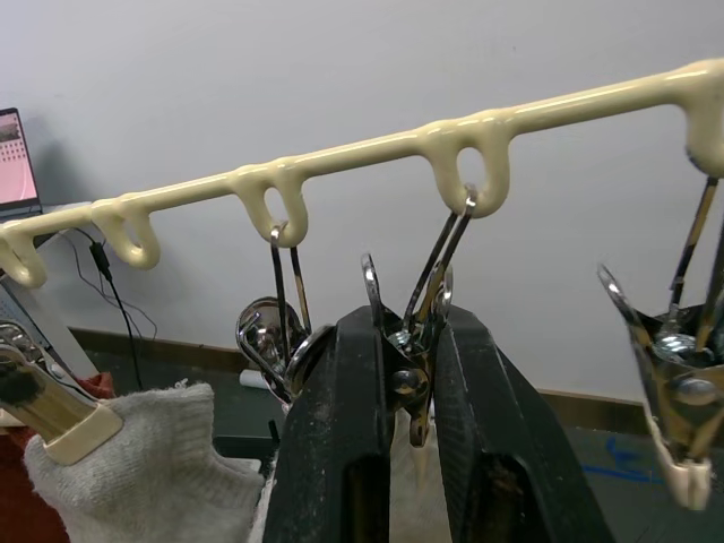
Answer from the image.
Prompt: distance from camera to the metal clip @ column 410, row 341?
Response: 91 millimetres

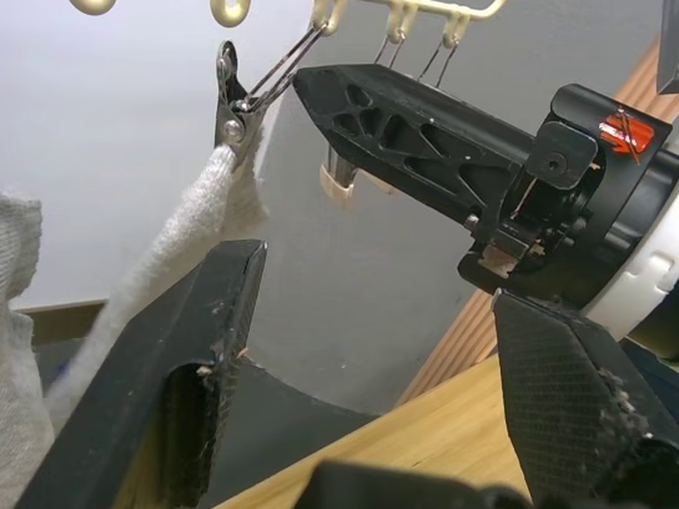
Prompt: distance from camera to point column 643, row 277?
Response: 105 millimetres

